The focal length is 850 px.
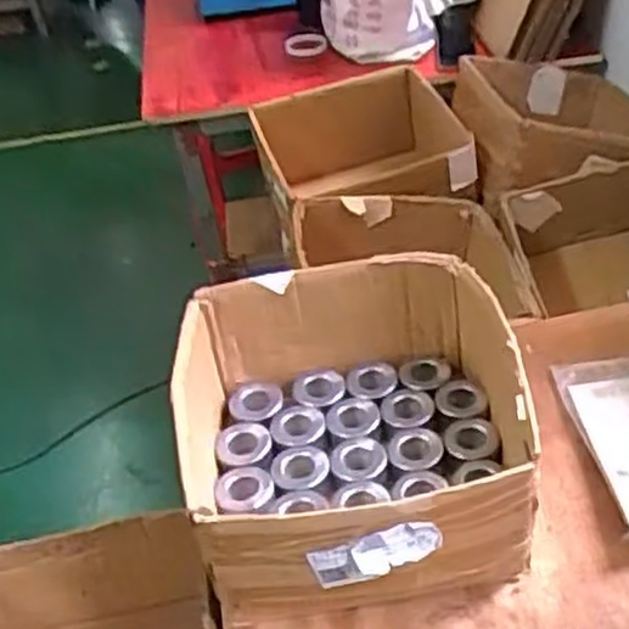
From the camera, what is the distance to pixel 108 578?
0.985 meters

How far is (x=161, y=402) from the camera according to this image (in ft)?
6.657

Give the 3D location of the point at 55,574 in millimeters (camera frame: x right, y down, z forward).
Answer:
(-285, 292, 971)

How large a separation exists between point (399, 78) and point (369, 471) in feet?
2.976

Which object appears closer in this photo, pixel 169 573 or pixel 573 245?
pixel 169 573

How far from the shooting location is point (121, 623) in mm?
1031

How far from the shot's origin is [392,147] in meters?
1.681

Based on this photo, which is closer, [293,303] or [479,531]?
[479,531]

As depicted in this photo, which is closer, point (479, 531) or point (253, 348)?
point (479, 531)

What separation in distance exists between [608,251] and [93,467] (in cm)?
121.0

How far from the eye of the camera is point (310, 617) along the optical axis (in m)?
0.807

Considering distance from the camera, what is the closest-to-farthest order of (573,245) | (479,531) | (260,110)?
1. (479,531)
2. (573,245)
3. (260,110)

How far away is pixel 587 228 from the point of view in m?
1.487

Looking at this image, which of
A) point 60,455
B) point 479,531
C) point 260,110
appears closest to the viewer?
point 479,531

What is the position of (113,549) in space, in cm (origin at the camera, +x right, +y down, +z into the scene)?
(-21.9, 26.1, 95.5)

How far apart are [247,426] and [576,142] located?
780 millimetres

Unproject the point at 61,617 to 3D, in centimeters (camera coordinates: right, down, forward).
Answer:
(-29.3, 35.6, 101.3)

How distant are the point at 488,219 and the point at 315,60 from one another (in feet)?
1.886

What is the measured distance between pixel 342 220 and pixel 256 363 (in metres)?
0.493

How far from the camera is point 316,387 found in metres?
1.008

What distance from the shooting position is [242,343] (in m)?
0.983

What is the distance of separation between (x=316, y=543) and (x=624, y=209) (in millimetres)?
986

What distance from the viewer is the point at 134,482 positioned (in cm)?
193.0
